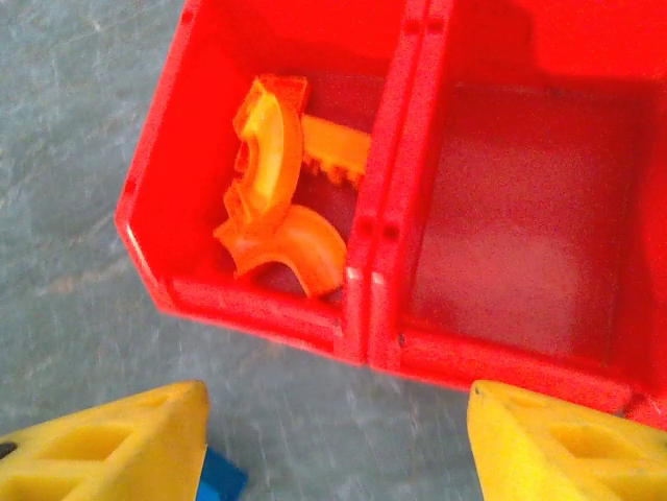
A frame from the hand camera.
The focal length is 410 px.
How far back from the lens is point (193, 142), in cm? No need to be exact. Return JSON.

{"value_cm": 21}

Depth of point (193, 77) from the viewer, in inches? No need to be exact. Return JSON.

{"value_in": 8}

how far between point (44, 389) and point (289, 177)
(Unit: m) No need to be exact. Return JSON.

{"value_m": 0.22}

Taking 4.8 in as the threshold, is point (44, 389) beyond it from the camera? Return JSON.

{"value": true}

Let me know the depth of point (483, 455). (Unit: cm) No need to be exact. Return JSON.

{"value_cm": 9}

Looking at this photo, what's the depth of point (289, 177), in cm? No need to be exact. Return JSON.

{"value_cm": 22}

